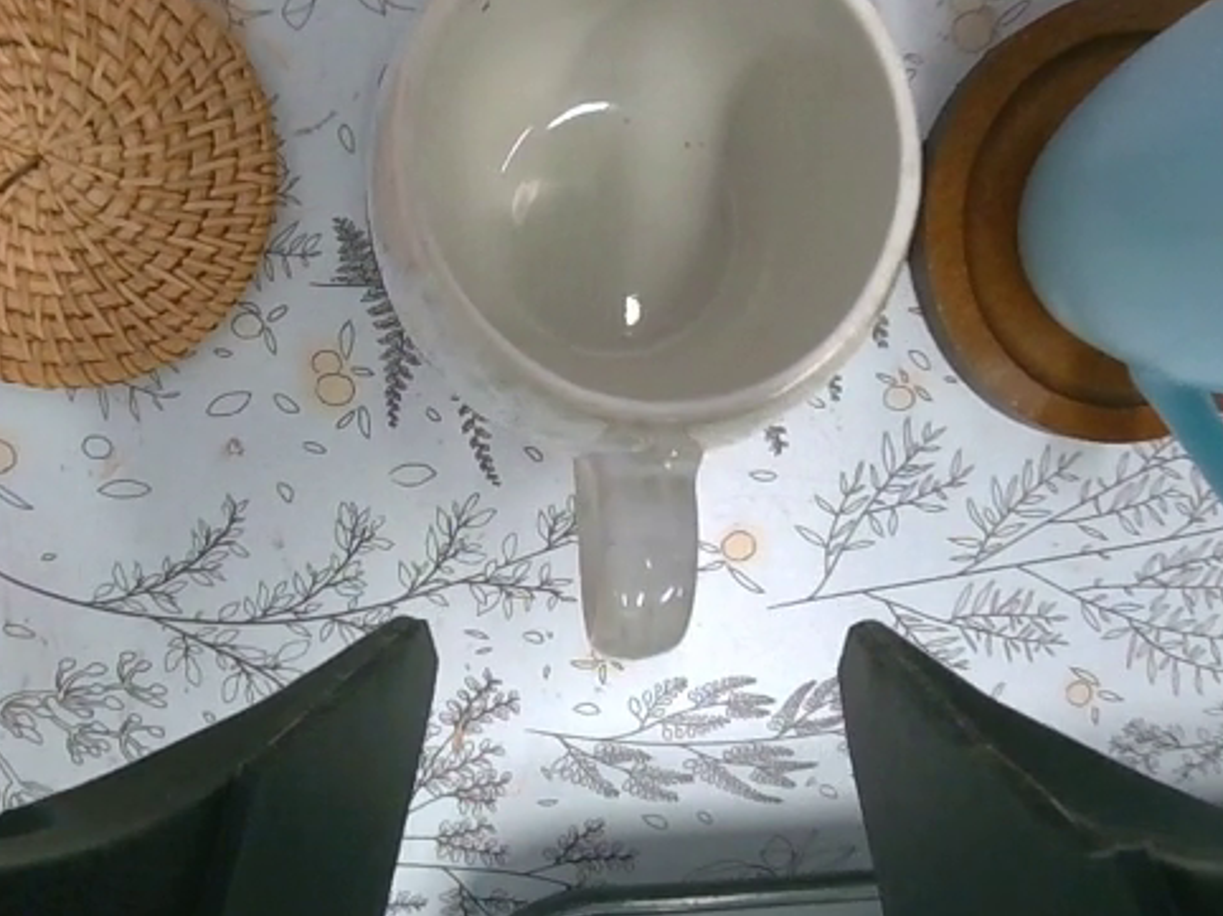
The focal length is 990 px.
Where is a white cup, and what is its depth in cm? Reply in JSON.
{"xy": [643, 173], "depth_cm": 21.5}
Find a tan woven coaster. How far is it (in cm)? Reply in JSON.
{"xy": [57, 138], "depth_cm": 21.0}
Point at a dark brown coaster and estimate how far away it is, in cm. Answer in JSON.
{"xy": [1011, 351], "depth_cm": 24.5}
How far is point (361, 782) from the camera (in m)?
0.12
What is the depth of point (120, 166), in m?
0.21
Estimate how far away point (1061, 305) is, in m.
0.23
